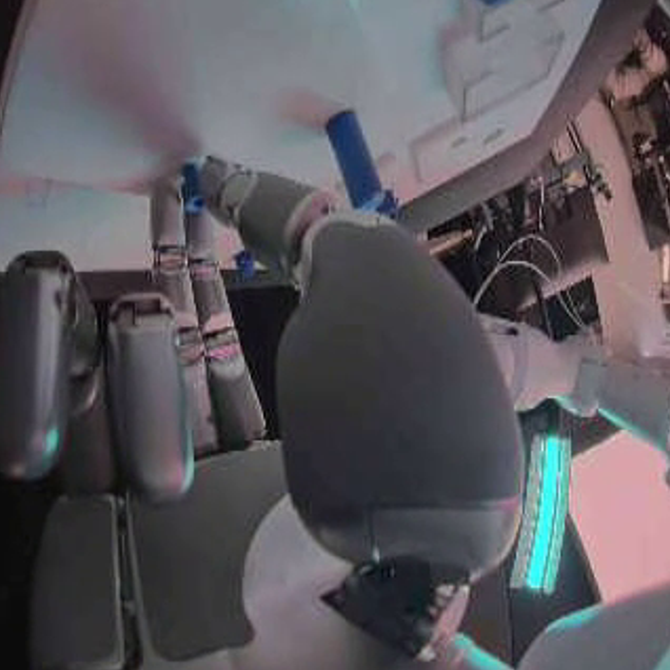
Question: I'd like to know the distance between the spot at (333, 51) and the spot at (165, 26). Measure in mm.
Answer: 68

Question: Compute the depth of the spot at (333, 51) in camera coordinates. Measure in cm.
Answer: 9.2

